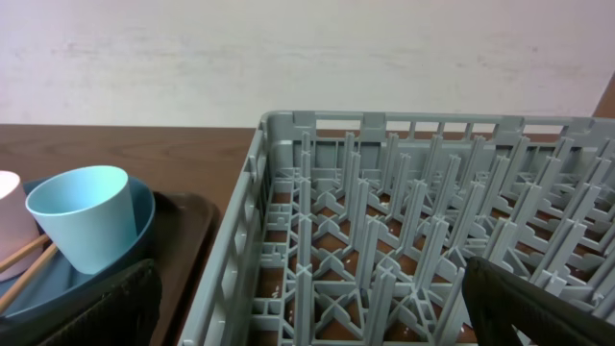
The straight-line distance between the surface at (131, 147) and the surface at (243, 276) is 0.41 metres.
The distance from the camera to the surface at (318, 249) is 0.33 metres.
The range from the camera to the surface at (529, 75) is 0.55 metres.
